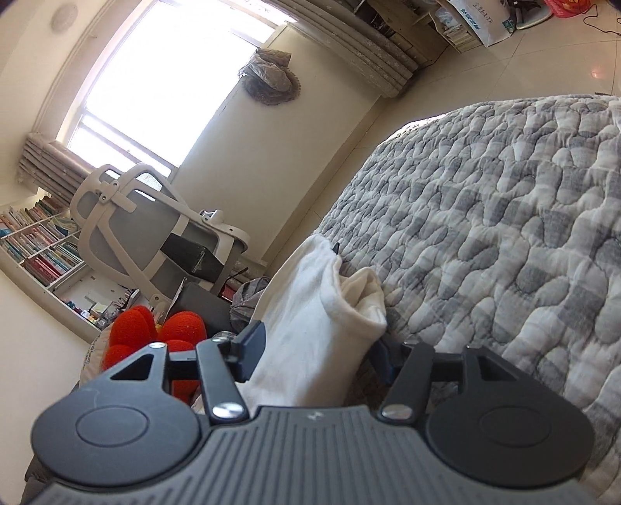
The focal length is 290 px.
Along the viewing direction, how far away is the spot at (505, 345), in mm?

95 millimeters.

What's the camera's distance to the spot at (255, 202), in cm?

223.6 centimeters.

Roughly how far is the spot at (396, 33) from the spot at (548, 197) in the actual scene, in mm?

2225 millimeters.

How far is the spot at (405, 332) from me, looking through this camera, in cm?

15.4 centimeters.

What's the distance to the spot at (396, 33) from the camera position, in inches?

61.9 inches.

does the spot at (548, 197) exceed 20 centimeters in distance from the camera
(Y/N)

N.

